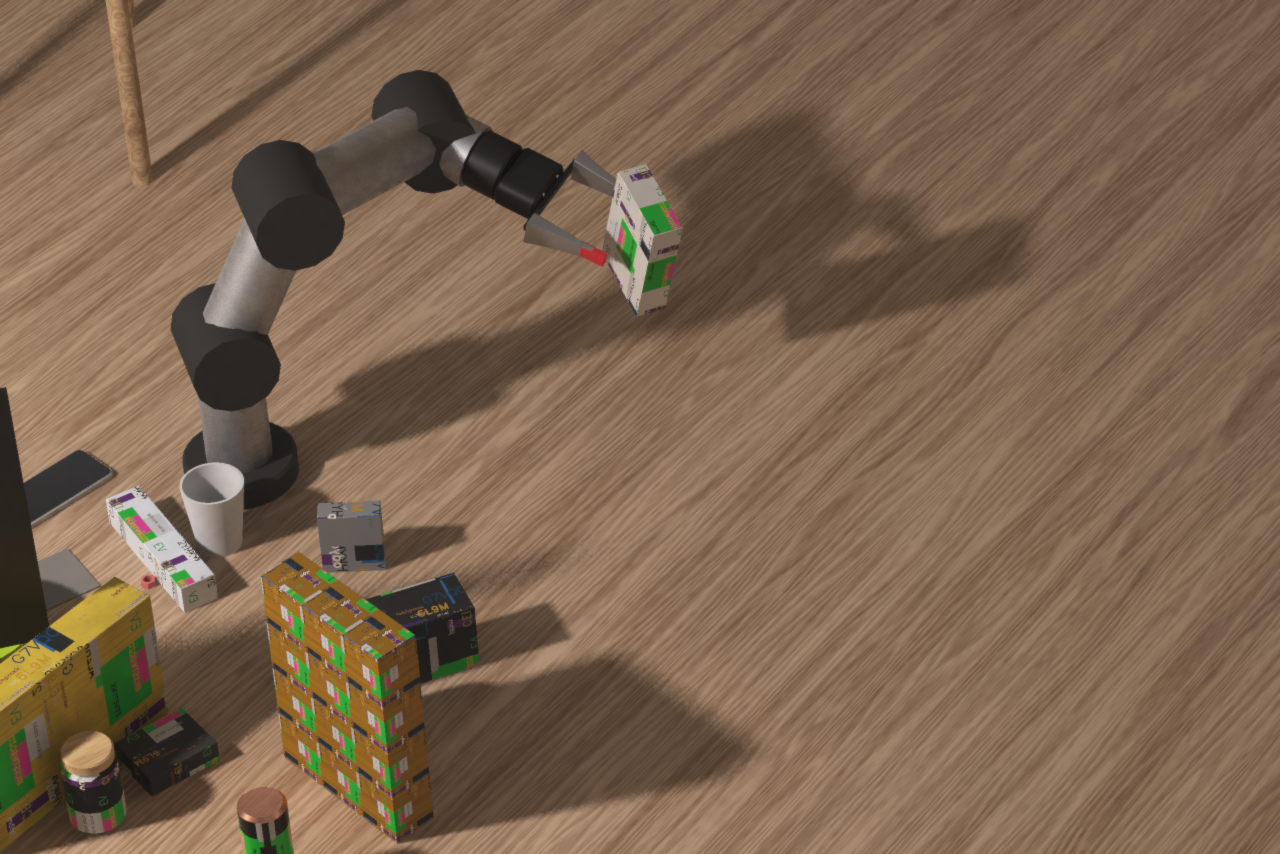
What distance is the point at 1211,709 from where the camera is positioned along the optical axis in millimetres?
4318

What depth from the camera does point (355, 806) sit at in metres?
4.23

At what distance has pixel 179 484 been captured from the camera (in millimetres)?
4538

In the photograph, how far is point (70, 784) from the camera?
418.3 cm

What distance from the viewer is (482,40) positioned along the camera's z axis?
5397 mm

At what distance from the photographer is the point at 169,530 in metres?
4.56

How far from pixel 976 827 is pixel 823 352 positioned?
0.84 metres

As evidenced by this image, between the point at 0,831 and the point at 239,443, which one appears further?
the point at 239,443

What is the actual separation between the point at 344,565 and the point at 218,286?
35.7 cm

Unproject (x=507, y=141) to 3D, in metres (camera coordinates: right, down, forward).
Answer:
(-0.160, -0.344, 4.676)

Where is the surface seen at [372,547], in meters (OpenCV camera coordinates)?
(-0.312, 0.140, 4.524)

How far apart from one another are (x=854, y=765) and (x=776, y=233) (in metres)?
0.98

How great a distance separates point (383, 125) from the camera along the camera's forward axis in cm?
461.1

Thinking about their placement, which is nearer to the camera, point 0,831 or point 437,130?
point 0,831

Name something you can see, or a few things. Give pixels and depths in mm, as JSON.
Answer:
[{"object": "box", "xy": [351, 536], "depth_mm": 4512}]

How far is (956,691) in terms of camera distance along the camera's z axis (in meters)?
4.36

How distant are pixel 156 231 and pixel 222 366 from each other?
61.7 cm
